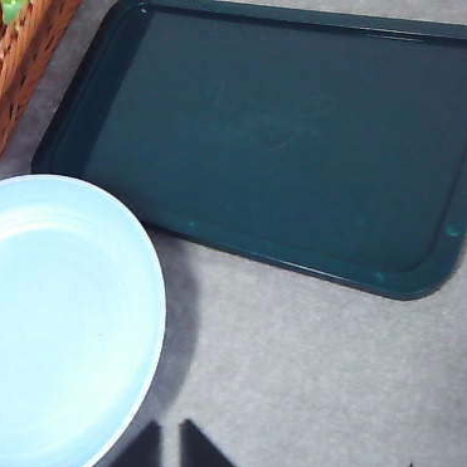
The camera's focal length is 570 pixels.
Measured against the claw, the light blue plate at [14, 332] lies left.
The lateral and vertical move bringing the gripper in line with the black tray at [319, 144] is 8.5 cm to the right and 3.8 cm up.
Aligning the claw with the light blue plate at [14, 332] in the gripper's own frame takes 9.6 cm to the left and 7.4 cm down.
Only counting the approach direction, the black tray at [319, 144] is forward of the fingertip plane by 22.9 cm.
